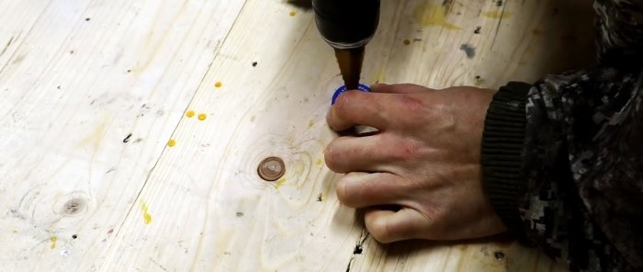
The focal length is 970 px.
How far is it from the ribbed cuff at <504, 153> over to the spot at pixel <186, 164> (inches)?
8.6 in

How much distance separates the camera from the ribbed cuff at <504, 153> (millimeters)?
600 mm

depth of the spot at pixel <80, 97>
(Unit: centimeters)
70.4 cm

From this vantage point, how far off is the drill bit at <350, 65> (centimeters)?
60.2 cm

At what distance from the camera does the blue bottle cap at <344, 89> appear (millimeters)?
689 mm

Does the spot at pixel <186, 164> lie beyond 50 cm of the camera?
yep

